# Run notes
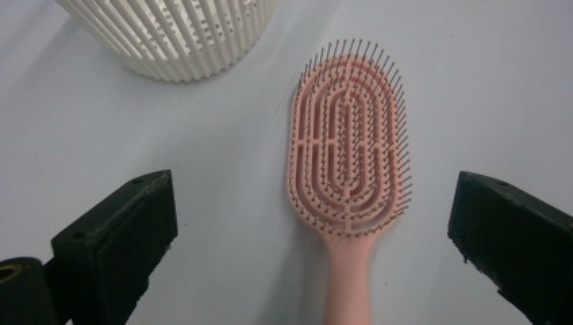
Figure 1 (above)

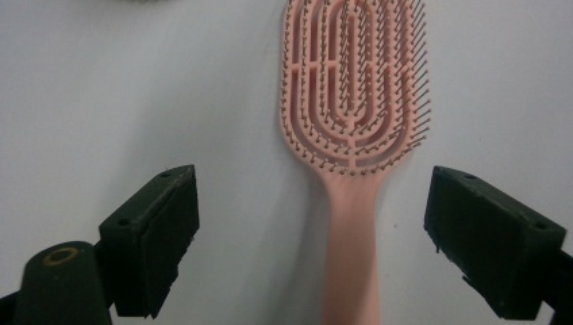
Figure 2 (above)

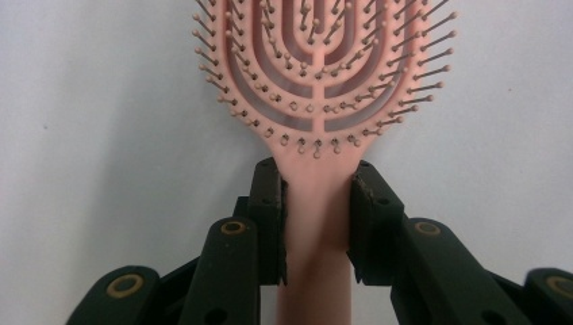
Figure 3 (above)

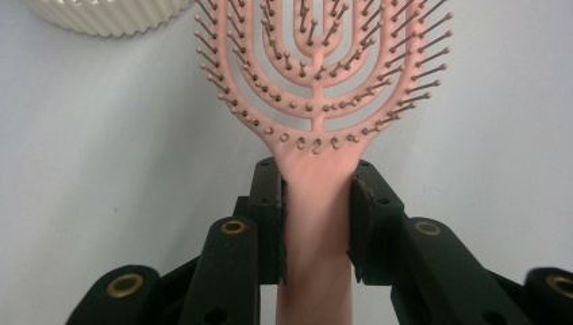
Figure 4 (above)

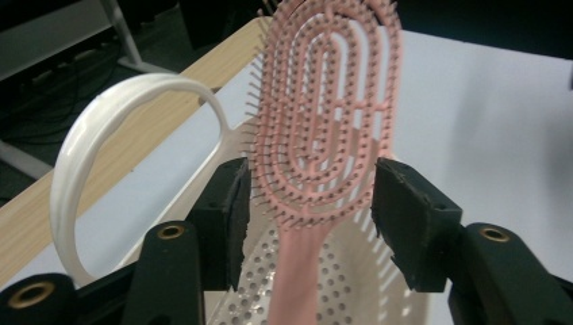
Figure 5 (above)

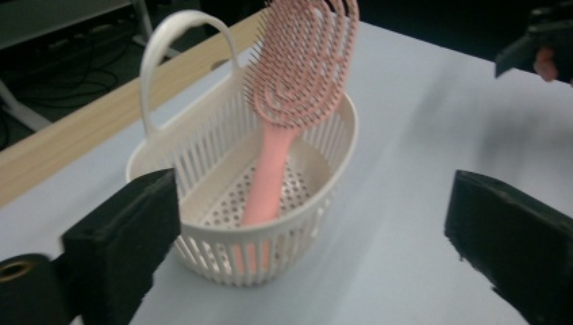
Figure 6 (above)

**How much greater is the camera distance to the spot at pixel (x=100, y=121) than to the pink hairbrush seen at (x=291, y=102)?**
5.2in

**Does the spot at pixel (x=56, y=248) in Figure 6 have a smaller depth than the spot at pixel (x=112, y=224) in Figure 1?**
No

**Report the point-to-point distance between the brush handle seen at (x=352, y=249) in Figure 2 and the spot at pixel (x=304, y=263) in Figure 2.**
1.3in

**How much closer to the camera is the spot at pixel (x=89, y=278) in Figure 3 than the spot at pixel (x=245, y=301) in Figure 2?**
1.3in

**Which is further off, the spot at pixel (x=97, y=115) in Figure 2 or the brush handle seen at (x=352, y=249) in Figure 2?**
The spot at pixel (x=97, y=115) in Figure 2

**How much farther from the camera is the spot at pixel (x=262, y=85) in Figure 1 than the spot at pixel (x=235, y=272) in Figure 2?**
2.5in

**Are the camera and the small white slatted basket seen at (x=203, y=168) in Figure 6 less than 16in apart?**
Yes

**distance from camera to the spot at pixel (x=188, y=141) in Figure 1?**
8.1in

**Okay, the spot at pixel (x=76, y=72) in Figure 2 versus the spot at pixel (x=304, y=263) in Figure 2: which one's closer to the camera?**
The spot at pixel (x=304, y=263) in Figure 2

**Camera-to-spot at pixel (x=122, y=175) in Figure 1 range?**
7.8in

